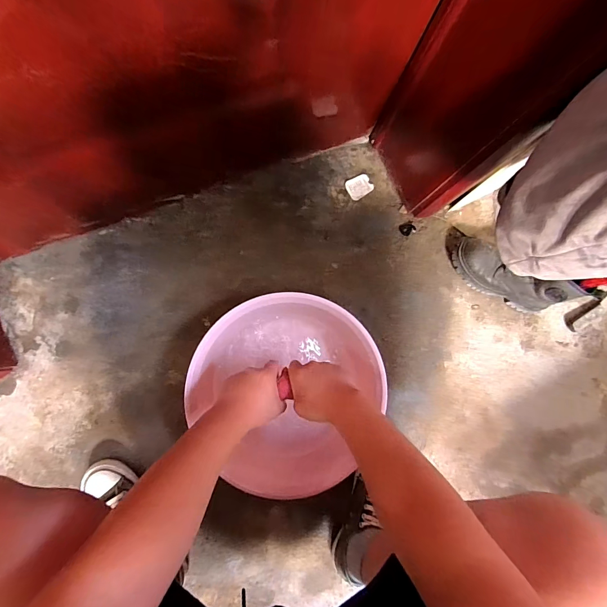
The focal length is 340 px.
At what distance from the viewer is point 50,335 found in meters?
0.69

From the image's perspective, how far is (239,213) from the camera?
2.476 ft

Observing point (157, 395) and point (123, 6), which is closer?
point (123, 6)

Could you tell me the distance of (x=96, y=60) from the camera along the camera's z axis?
1.246ft

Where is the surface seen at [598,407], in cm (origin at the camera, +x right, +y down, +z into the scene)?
(69.6, 24.5, 80.0)

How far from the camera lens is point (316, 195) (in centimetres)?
79.1

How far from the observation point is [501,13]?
43.1 centimetres

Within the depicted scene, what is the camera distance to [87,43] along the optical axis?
1.167ft

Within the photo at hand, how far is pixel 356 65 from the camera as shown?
67.2cm

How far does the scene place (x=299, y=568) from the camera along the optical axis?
2.308 ft

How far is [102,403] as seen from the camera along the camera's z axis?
691 mm

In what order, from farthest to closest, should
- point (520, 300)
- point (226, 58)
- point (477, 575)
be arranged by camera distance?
1. point (520, 300)
2. point (226, 58)
3. point (477, 575)

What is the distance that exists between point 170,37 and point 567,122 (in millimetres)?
441

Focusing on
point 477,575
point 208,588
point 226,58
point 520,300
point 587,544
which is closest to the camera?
point 477,575

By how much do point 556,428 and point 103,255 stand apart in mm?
1085

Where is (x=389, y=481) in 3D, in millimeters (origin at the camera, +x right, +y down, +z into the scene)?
(94, 193, 367)

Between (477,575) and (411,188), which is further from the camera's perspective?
(411,188)

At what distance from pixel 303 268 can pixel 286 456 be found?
40.3 cm

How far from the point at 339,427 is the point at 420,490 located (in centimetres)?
14.5

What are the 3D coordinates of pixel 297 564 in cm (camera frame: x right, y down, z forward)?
(-1.2, 54.4, 70.6)

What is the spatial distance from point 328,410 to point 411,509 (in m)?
0.18

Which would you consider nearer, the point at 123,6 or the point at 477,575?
the point at 477,575

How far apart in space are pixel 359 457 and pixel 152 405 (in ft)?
1.50
